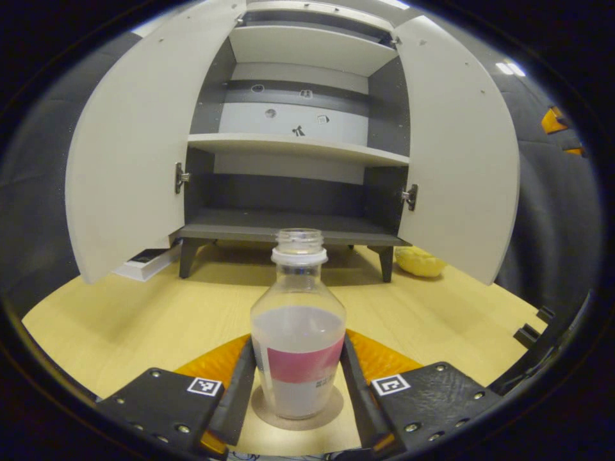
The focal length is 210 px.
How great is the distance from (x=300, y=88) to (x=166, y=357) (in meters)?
0.865

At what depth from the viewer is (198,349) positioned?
0.207m

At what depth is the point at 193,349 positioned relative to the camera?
0.671 ft

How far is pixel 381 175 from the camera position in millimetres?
533

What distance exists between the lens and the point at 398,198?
456 millimetres

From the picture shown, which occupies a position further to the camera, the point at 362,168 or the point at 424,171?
the point at 362,168

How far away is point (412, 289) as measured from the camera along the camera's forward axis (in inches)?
17.11

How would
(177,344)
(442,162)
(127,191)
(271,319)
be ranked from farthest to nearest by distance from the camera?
(442,162) > (177,344) > (127,191) > (271,319)

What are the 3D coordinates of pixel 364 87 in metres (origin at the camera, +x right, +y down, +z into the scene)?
(0.231, -0.617, 0.576)

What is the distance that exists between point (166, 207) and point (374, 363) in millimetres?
354

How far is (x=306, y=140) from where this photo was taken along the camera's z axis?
348mm

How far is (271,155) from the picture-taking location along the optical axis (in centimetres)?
56.4

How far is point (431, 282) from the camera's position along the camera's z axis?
1.535ft

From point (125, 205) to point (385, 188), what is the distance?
0.559m

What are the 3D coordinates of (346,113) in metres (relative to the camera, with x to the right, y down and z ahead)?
(0.146, -0.470, 0.605)

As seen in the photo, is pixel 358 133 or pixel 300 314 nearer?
pixel 300 314

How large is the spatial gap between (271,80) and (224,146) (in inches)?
16.12

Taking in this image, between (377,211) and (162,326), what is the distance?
0.583 meters

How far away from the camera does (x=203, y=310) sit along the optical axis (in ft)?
0.959

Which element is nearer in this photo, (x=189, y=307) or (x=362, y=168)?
(x=189, y=307)

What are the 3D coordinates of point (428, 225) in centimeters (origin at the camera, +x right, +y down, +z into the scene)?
(24.0, -1.2, 35.7)

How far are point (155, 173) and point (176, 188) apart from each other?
2.91 inches

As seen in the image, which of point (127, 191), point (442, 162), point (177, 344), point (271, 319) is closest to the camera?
point (271, 319)
